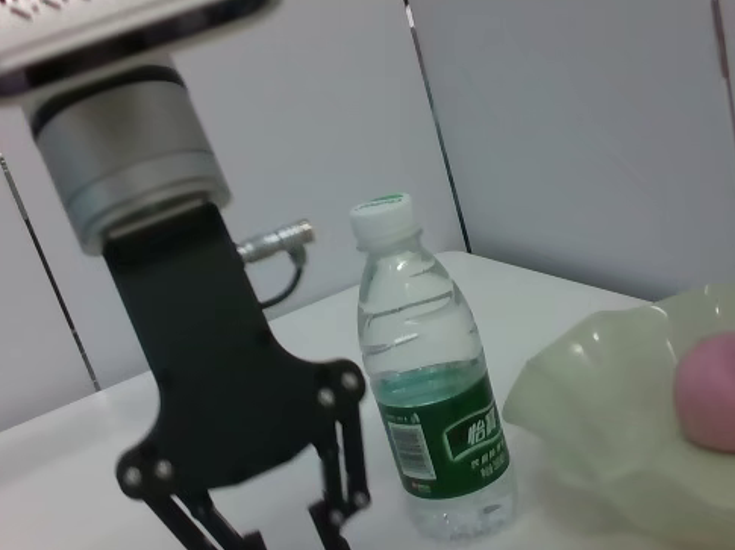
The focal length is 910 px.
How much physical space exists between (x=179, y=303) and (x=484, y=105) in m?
0.584

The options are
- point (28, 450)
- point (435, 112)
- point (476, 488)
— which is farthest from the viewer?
point (435, 112)

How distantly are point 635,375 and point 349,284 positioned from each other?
0.448 metres

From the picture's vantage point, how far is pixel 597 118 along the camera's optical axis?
0.700 m

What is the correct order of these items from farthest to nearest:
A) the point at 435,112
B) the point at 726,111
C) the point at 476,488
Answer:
the point at 435,112 > the point at 726,111 > the point at 476,488

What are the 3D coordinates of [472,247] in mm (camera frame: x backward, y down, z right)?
(-977, -29, 111)

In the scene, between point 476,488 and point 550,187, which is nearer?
point 476,488

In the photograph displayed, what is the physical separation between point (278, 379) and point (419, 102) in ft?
2.130

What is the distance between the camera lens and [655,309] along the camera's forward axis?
21.49 inches

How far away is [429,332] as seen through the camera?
44.0 centimetres

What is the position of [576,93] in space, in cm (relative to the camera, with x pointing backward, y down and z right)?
(-71.2, -14.0, 16.1)

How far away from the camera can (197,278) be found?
1.029 ft

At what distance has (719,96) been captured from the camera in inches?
22.83

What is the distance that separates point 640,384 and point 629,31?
9.92 inches

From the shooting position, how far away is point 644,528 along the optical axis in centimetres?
44.1

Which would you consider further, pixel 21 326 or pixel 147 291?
pixel 21 326

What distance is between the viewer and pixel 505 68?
79.1 centimetres

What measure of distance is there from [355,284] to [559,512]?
49.9 centimetres

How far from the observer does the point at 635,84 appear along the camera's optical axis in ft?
2.121

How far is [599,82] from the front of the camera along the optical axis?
0.681 metres

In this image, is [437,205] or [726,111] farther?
[437,205]

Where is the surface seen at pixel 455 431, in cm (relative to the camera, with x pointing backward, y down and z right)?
(-44.6, 7.6, 4.3)

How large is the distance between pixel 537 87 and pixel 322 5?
238mm
